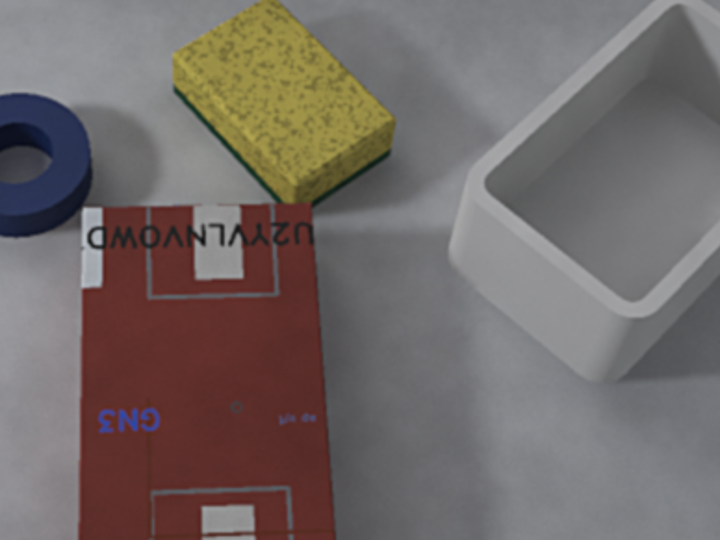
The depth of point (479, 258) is 0.679 metres.
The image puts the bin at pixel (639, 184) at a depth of 0.730 metres.
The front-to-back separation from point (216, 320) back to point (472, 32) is 0.131 metres.
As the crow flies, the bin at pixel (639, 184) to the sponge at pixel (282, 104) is 0.166 metres.
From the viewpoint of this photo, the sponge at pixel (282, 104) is 0.703 metres away.
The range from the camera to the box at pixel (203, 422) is 0.616 metres.
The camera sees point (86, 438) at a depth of 0.609 metres.
